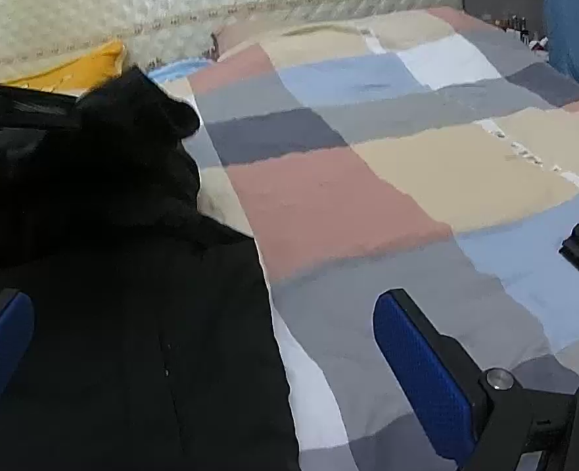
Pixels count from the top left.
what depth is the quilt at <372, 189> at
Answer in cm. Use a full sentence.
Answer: The distance between the camera and the quilt at <372, 189> comes out to 43.7 centimetres.
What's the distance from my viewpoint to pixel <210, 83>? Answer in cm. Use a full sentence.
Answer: Measured from the camera, pixel <210, 83> is 74.9 centimetres away.
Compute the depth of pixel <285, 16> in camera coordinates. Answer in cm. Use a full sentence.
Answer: Looking through the camera, pixel <285, 16> is about 96.4 centimetres away.
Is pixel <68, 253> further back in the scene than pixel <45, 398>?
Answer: Yep.
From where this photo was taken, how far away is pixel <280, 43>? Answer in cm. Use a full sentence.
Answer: From the viewpoint of this photo, pixel <280, 43> is 77.1 centimetres away.
